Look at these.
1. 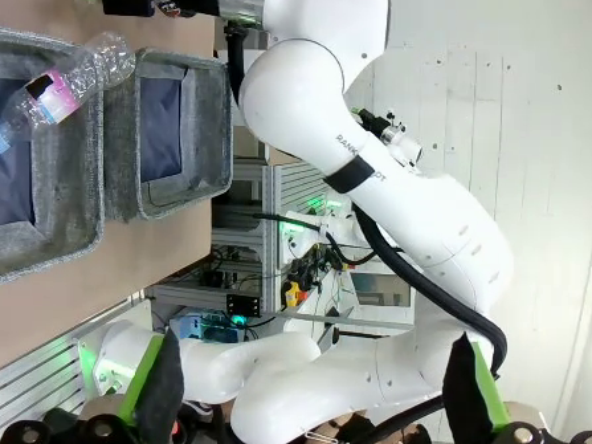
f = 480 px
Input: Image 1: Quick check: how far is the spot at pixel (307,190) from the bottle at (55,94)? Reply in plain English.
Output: It comes to 1.96 meters.
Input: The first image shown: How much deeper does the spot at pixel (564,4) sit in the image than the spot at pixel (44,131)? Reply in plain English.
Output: About 2.19 meters further away.
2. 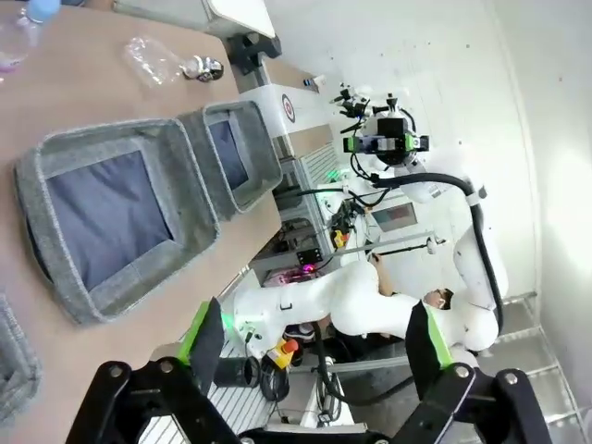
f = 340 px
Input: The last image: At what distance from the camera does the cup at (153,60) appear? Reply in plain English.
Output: Close to 0.57 meters.
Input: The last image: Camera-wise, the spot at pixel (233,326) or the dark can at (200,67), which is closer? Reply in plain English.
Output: Closer: the dark can at (200,67)
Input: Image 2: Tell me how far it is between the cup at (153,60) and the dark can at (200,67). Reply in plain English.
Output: Looks like 0.12 meters.
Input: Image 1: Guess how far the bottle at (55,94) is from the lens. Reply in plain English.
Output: It's roughly 0.41 meters from the lens.
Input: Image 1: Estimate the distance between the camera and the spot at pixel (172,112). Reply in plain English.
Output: 0.77 meters, roughly.
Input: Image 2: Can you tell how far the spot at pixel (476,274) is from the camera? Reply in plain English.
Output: I'd estimate 0.69 meters.
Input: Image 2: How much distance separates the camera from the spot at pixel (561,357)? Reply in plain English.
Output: Maybe 2.59 meters.
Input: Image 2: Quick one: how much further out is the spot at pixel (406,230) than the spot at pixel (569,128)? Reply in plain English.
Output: The spot at pixel (406,230) is 1.25 meters farther back.
